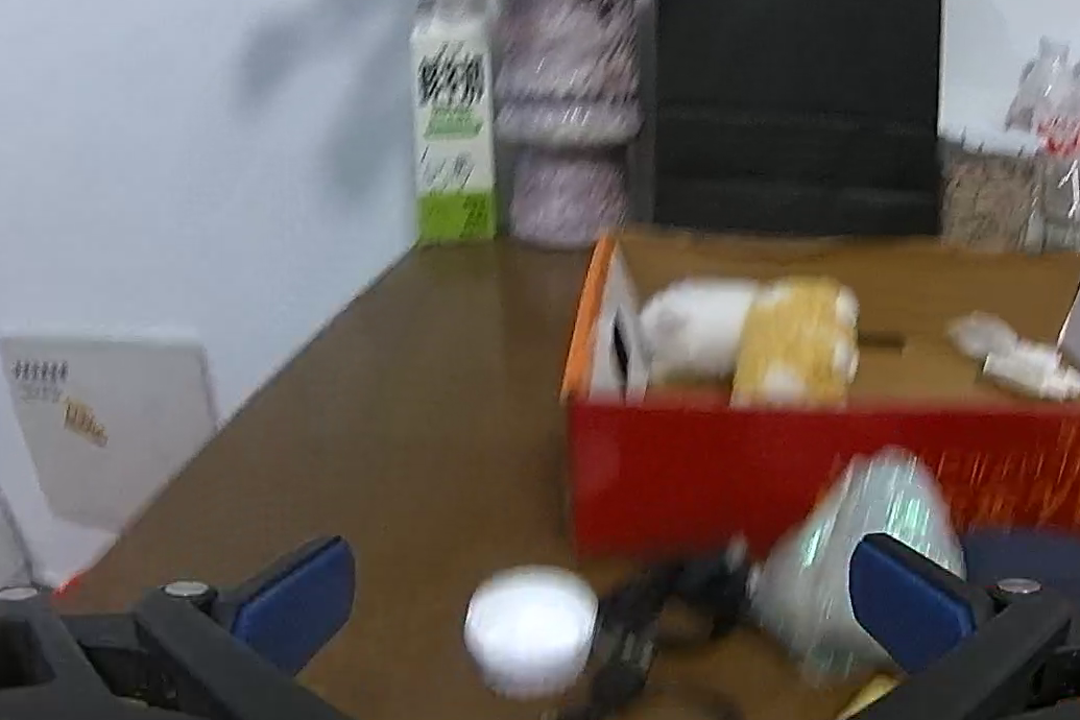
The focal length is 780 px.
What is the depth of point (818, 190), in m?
0.666
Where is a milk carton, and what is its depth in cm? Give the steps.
Location: (452, 121)
Endpoints: (414, 120), (492, 118)
Apparent size = √((492 − 414)² + (120 − 118)²) = 78 px
Real size ≈ 7.2 cm
Depth = focal length × real size / apparent size = 780 × 7.2 / 78 = 72.0 cm
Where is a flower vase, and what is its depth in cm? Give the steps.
Location: (567, 111)
Endpoints: (496, 114), (641, 114)
Apparent size = 641 − 496 = 145 px
Real size ≈ 13.0 cm
Depth = focal length × real size / apparent size = 780 × 13.0 / 145 = 69.9 cm
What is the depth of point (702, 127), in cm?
66.0
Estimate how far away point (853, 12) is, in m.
0.608
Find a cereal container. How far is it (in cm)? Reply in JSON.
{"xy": [996, 194], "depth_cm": 65.3}
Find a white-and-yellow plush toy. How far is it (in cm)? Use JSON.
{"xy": [756, 330], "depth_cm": 38.0}
